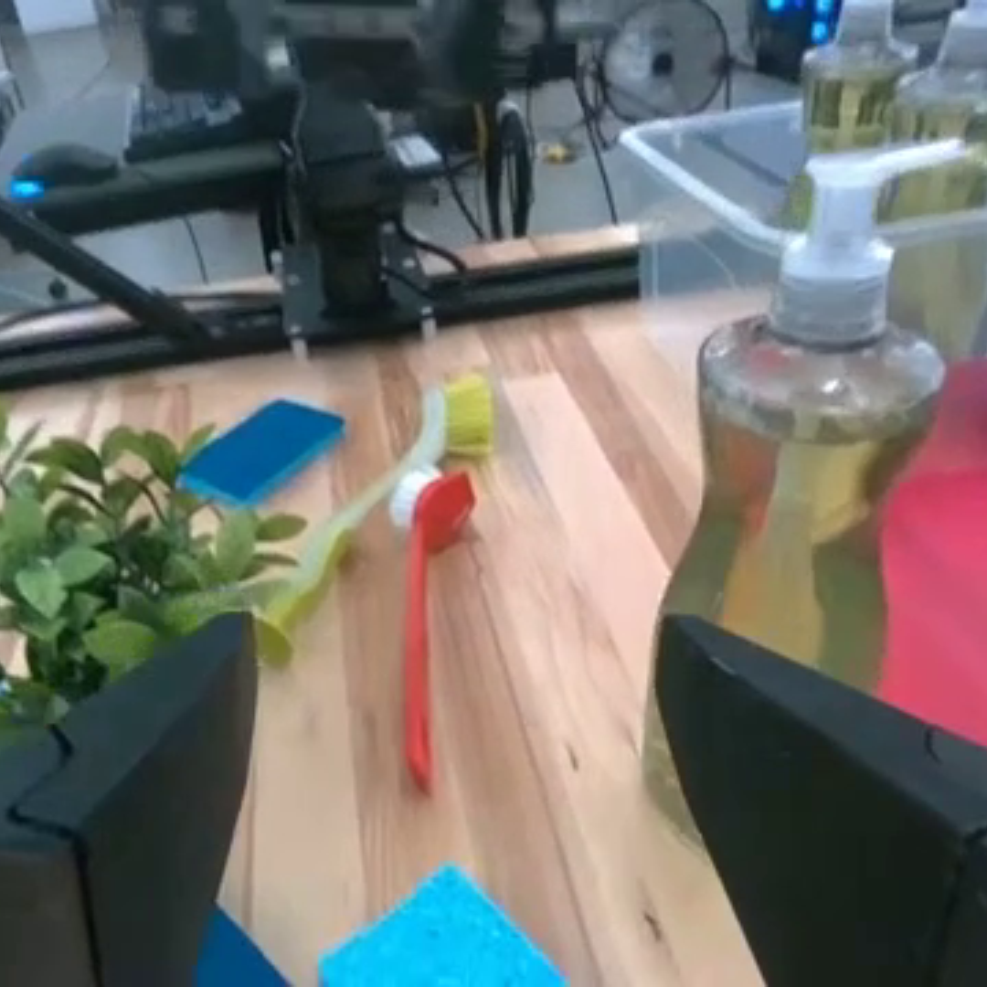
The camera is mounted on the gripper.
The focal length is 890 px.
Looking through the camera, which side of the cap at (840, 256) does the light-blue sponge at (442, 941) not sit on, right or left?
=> Right.
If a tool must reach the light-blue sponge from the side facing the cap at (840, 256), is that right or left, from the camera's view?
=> Right.
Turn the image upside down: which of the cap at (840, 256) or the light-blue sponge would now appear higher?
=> The light-blue sponge.
